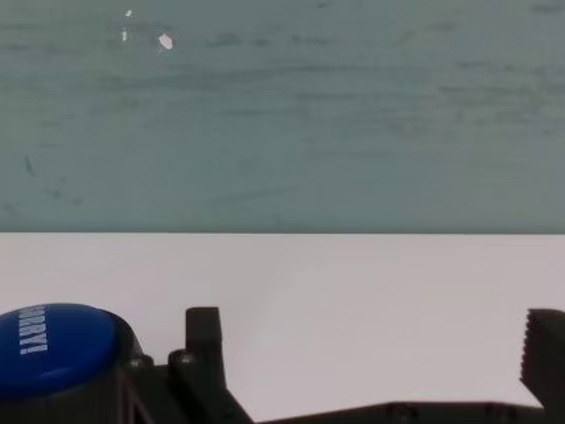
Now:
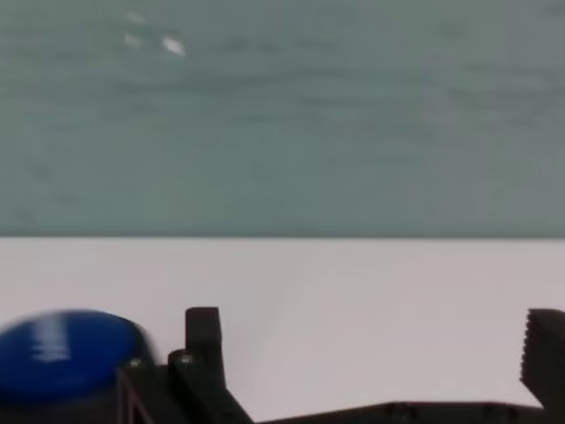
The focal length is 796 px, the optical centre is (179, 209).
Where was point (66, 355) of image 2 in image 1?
[47, 349]
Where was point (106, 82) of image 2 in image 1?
[96, 78]
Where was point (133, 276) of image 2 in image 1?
[117, 273]
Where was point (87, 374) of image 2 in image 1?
[67, 371]
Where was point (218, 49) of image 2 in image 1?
[209, 49]
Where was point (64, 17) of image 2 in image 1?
[55, 12]
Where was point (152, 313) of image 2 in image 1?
[134, 311]
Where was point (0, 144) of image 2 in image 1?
out of view
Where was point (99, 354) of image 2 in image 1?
[79, 352]
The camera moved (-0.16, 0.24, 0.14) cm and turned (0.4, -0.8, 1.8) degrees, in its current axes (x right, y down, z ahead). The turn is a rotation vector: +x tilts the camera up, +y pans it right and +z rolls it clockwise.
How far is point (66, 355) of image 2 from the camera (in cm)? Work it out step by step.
Match in image 1: (47, 349)
Lens distortion: small
With the camera's turn undone = (47, 349) rotated by (-0.4, 0.8, -1.8) degrees = (63, 358)
Disparity in x = 63 - 66 = -3 px, too small to triangulate
Estimated depth ≈ 30.4 cm
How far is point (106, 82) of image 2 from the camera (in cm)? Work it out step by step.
Match in image 1: (96, 78)
Lens distortion: small
With the camera's turn undone = (96, 78) rotated by (-0.4, 0.8, -1.8) degrees = (103, 86)
Disparity in y = 86 - 82 = 4 px, too small to triangulate
Estimated depth ≈ 50.5 cm
